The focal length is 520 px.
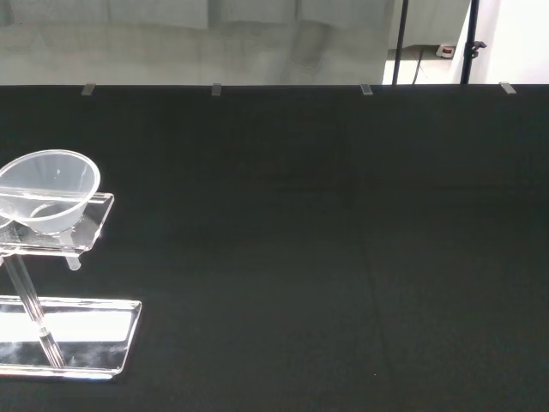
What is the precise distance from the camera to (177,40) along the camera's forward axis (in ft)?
3.795

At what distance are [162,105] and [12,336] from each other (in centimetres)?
53.1

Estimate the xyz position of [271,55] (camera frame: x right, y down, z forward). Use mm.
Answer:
(-12, -346, 1197)

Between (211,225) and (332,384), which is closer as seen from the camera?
(332,384)

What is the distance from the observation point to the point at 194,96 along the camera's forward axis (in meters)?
1.014

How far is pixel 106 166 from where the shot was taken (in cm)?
83.2

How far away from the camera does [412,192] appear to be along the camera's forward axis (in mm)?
801

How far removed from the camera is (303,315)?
61.6cm

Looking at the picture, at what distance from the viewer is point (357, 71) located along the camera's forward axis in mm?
1254

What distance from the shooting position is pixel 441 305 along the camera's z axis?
2.080 feet

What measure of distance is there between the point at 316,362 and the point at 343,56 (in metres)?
0.848

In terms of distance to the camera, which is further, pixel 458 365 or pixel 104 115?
pixel 104 115

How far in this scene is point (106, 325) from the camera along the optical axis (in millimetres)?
597

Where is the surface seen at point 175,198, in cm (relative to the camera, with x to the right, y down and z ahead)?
(-15.0, -1.2, 77.6)

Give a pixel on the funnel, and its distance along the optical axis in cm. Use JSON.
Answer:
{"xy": [48, 190], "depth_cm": 47.8}

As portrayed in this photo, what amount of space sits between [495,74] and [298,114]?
2.383ft

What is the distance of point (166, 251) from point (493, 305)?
41.4cm

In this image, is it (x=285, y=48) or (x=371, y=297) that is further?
(x=285, y=48)
